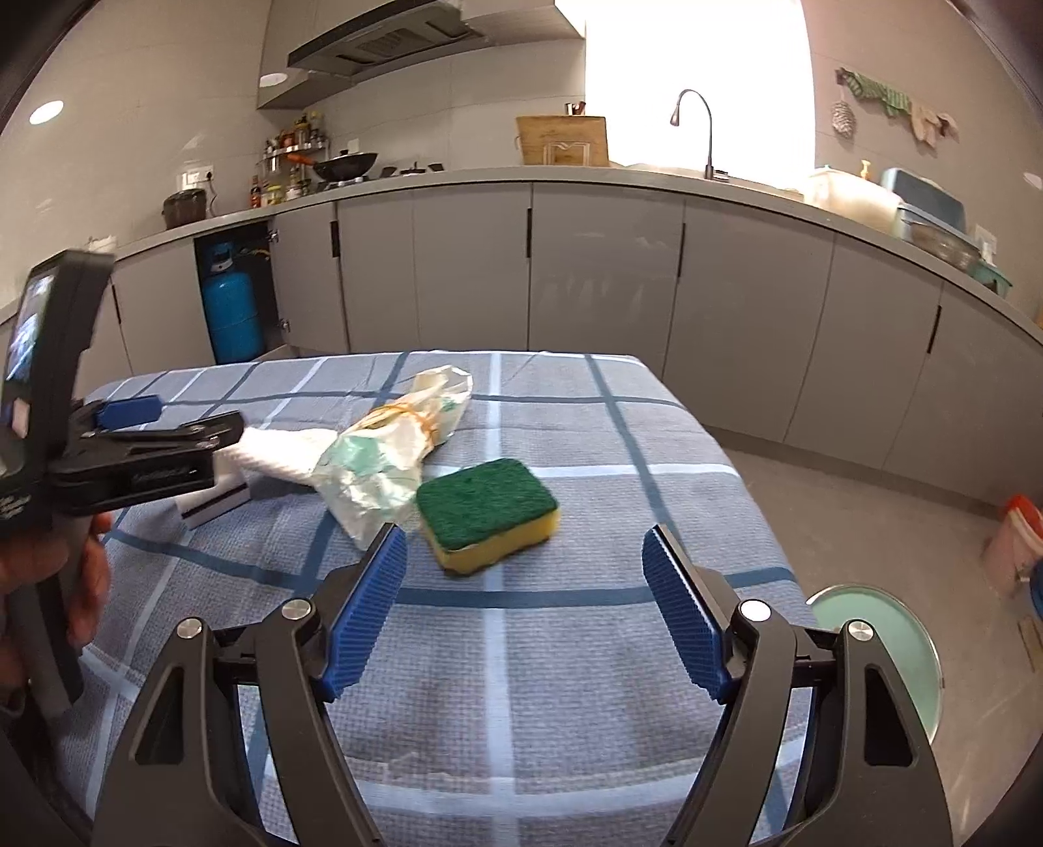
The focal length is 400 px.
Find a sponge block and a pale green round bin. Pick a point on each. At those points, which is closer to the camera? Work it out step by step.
Sponge block: pixel (480, 513), depth ≈ 20.2 cm
Pale green round bin: pixel (838, 604), depth ≈ 27.5 cm
Comparison: 20.2 < 27.5
Answer: sponge block
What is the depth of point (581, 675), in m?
0.152
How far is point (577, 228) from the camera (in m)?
1.008
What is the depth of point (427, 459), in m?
0.286
